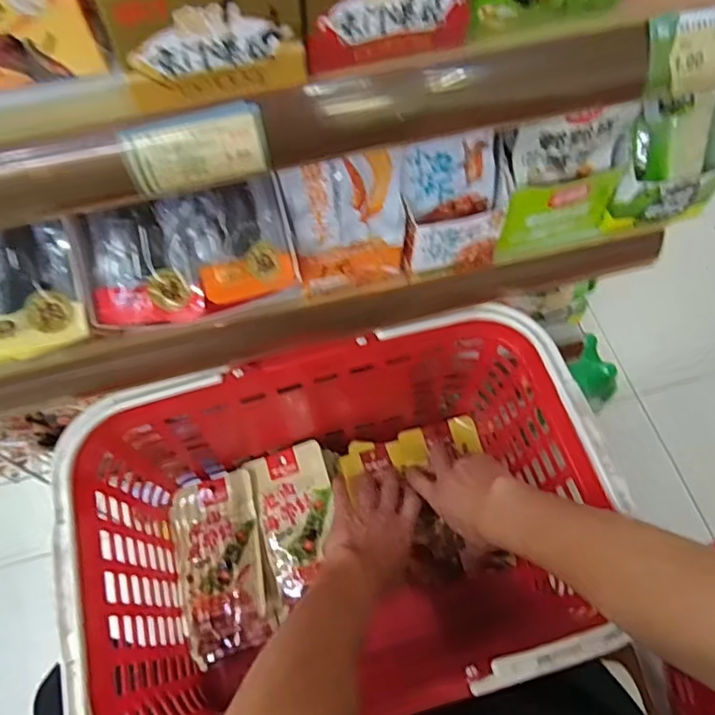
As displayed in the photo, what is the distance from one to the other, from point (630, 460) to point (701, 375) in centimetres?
30.7

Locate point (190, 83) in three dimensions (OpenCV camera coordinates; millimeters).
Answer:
(-78, -127, 271)

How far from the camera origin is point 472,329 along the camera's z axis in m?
0.548

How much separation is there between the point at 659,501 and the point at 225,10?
52.84 inches

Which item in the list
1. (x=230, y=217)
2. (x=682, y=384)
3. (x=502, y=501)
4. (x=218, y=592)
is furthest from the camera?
(x=682, y=384)

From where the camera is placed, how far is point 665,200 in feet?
1.538

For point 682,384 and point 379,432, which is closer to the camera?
point 379,432

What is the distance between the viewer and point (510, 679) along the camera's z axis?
40.1 centimetres

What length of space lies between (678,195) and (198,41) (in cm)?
38.8

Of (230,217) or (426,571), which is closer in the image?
(230,217)

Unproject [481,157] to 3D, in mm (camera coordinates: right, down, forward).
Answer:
(87, -139, 408)

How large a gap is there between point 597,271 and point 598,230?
76mm

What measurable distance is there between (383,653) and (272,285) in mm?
447

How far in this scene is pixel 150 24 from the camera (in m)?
0.244

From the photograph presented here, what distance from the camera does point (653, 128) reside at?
0.455 m

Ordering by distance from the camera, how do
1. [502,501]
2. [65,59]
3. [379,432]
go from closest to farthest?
1. [65,59]
2. [502,501]
3. [379,432]

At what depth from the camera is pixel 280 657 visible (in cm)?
34.7

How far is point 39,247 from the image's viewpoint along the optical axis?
1.231ft

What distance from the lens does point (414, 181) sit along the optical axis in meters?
0.411

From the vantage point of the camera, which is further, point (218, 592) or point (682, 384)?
point (682, 384)

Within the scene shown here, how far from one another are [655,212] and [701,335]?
1115 mm

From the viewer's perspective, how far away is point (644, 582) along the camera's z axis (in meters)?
0.359

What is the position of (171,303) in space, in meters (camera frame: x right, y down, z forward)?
(-0.125, -0.036, 0.392)
